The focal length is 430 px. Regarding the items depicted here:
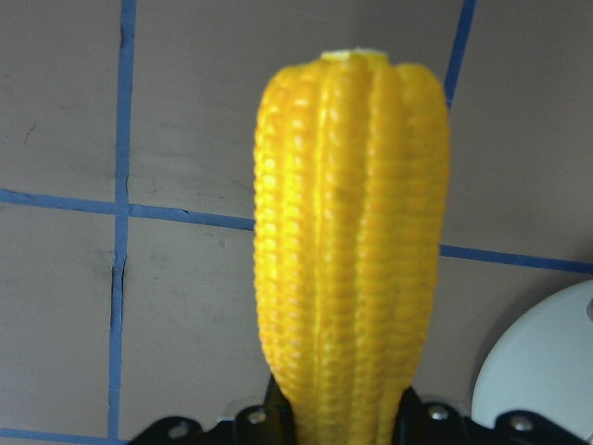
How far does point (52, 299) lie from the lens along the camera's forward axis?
1.188 feet

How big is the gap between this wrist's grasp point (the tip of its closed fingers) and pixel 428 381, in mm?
288

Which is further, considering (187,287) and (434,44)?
(187,287)

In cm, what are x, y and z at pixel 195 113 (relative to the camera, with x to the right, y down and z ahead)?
(-7.8, -8.1, 32.2)

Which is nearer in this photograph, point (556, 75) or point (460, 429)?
point (460, 429)

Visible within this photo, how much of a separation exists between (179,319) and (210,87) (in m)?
0.20

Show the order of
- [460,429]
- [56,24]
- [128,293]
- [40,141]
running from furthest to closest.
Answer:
[128,293] > [40,141] > [56,24] > [460,429]

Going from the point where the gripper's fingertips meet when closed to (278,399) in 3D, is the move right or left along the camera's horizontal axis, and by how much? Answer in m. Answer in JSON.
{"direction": "left", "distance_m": 0.018}

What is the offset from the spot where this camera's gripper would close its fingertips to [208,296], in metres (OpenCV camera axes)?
(-0.091, 0.006, 0.209)

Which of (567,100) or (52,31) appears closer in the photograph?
(52,31)

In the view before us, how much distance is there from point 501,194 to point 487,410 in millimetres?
182

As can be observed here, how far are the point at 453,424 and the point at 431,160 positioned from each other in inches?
2.61

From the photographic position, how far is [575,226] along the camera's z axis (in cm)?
36.8

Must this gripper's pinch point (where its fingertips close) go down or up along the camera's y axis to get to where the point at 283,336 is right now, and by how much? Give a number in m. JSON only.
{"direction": "up", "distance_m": 0.028}

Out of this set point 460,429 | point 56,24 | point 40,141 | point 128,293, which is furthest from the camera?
point 128,293

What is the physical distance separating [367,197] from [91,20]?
0.955ft

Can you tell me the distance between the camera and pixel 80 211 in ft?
1.12

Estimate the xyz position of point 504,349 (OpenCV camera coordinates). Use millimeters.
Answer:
(171, 107, 358)

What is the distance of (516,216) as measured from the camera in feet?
1.19

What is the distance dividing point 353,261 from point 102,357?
0.35m

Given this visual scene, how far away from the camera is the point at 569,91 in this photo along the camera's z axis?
0.33 m

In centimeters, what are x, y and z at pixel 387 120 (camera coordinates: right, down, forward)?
(1.9, -2.2, 9.3)

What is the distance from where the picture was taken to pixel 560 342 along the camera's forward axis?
13.14 inches

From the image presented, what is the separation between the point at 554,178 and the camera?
0.35 m

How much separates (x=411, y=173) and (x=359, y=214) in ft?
0.05

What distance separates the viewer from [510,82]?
1.074ft

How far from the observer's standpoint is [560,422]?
363 millimetres
